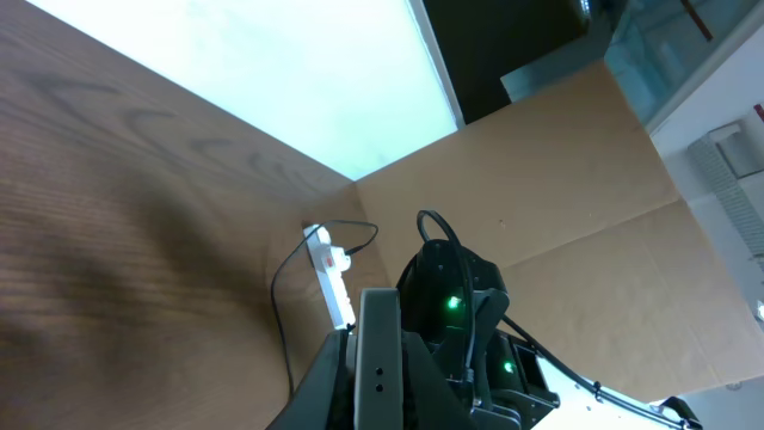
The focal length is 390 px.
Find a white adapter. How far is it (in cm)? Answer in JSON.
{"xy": [330, 258], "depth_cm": 74.4}
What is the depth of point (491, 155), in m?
1.10
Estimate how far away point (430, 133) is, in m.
1.10
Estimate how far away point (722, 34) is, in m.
1.45
